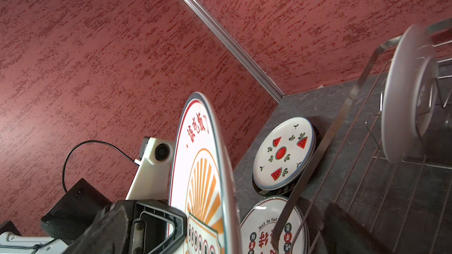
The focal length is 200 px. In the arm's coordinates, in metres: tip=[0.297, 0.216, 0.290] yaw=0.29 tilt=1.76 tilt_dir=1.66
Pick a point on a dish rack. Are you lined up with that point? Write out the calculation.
Dish rack: at (433, 205)
Going straight down, the gripper lands: below the image
Error right in the image ≈ 0.119 m
Error up in the image ≈ 0.151 m
Image right, in the arm's axes = (cos(yaw), sin(yaw)) = (cos(0.29), sin(0.29)) = (0.958, 0.286)
Image up, in the arm's axes = (-sin(yaw), cos(yaw)) = (-0.286, 0.958)
Move = error right × image right + error up × image up = 0.119 × (0.958, 0.286) + 0.151 × (-0.286, 0.958) = (0.071, 0.179) m
New position = tip + move = (0.297, 0.216) + (0.071, 0.179) = (0.368, 0.395) m
Distance to move = √(0.071² + 0.179²) = 0.193 m
Lined up (within 0.02 m)? 0.193 ≥ 0.02, so no
